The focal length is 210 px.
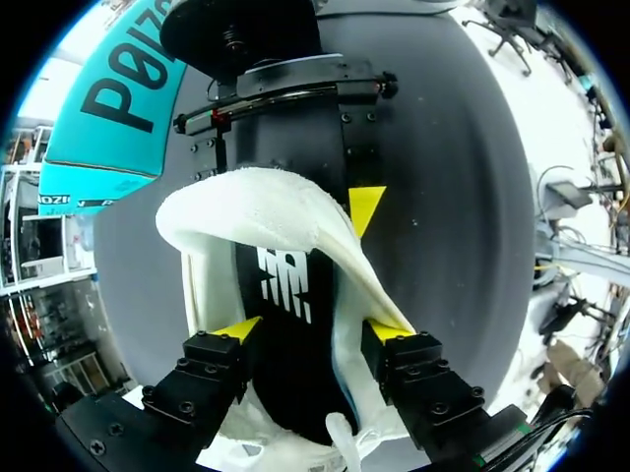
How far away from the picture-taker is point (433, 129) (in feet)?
0.433

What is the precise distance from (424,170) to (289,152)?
0.107 metres

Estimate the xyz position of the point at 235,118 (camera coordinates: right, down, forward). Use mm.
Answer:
(-55, -84, 117)

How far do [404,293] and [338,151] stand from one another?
120mm

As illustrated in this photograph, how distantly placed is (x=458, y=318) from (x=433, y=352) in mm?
103

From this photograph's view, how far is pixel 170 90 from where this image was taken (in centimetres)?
16.3

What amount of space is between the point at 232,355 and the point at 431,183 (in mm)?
166

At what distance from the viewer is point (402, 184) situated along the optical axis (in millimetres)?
141

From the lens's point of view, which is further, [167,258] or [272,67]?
[167,258]

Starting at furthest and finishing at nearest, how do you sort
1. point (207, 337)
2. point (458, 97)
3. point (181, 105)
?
point (181, 105), point (458, 97), point (207, 337)

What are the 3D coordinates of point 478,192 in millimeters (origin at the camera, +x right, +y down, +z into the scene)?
(134, -40, 128)

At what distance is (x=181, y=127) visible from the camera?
0.353 ft

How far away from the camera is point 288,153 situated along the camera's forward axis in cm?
15.6

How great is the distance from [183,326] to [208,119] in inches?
8.60

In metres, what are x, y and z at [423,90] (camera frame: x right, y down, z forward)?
(0.096, -0.133, 0.129)

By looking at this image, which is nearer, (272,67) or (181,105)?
(272,67)

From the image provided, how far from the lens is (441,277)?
140 mm

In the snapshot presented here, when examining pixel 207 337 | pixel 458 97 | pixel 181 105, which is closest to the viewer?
pixel 207 337

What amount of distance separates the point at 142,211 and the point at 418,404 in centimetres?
31.3

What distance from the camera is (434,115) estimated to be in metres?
0.130

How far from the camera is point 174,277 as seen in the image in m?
0.190

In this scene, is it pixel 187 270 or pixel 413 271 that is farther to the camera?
pixel 413 271

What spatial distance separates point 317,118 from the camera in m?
0.149
